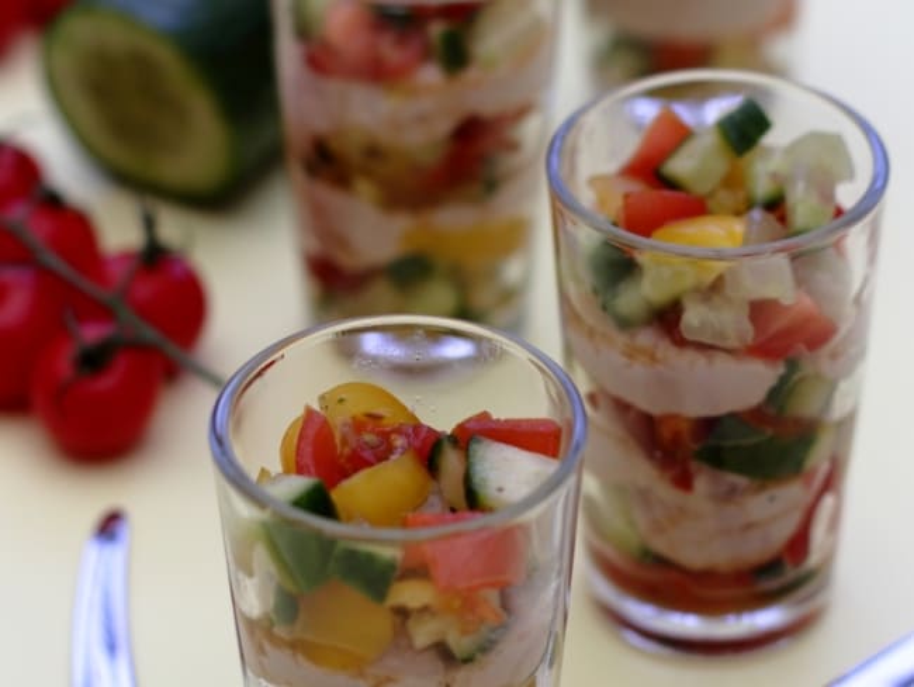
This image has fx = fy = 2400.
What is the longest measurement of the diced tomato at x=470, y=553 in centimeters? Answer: 1.9
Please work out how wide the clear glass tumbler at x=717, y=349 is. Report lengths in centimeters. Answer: 5.3
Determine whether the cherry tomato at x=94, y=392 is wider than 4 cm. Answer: no
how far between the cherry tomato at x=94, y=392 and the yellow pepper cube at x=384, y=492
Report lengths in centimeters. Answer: 13.8
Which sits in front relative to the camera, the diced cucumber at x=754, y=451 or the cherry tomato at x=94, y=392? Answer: diced cucumber
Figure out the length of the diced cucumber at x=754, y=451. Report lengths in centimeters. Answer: 1.9
